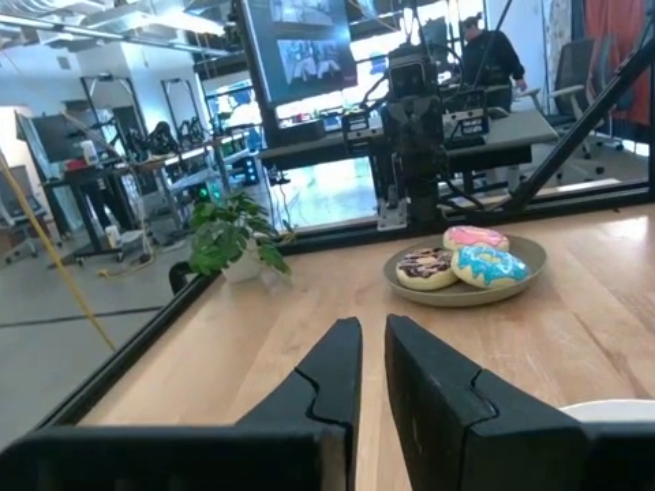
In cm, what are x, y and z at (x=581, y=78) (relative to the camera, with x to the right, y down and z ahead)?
(193.8, -127.2, 335.0)

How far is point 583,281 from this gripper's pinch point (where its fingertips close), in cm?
46.1

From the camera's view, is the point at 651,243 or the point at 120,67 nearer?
the point at 651,243

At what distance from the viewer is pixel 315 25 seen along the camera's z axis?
1.32 meters

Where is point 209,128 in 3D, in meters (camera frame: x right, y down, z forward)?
(-1.165, -1.152, 4.372)

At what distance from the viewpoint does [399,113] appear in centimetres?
55.9

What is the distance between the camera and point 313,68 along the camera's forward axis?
1320mm

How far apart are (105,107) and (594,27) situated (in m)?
4.01

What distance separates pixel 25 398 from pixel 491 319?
2.28 metres

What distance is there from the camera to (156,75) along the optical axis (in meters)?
4.51

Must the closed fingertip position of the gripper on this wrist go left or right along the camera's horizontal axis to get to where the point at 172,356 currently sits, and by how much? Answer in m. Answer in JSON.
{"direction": "left", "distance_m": 0.196}

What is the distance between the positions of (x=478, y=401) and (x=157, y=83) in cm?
509.2

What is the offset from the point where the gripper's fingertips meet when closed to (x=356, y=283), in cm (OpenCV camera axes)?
(3.1, 3.2, 50.2)

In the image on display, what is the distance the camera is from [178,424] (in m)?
0.41

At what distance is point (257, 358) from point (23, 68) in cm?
492.8

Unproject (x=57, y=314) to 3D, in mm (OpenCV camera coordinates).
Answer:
(-1774, 454, 2882)

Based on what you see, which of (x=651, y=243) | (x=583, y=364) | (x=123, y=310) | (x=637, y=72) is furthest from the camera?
(x=123, y=310)

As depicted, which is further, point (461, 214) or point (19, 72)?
point (19, 72)

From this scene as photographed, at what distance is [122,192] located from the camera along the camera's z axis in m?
3.71

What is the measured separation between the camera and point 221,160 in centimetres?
415.0

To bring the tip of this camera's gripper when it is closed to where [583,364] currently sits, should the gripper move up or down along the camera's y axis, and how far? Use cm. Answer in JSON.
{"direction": "down", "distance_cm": 7.7}

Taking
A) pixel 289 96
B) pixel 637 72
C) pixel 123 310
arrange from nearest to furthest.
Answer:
pixel 637 72
pixel 289 96
pixel 123 310

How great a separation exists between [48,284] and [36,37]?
7.903 feet

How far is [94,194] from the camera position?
371.3cm

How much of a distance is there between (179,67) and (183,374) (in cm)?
478.5

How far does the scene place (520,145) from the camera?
102.7cm

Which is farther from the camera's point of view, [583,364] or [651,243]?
[651,243]
